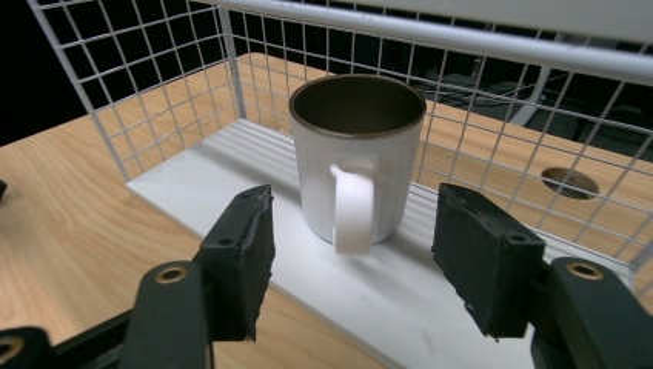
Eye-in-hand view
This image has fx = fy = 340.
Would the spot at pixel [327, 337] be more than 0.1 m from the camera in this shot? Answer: Yep
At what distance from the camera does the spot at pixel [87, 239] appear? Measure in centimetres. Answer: It's about 28.5 cm away.
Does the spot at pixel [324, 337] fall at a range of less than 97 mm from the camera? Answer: Nope
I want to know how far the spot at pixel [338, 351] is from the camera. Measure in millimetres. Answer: It's about 210 mm away.
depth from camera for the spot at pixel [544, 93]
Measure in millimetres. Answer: The depth is 1794 mm.
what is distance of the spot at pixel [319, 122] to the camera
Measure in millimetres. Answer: I'd estimate 255 mm.
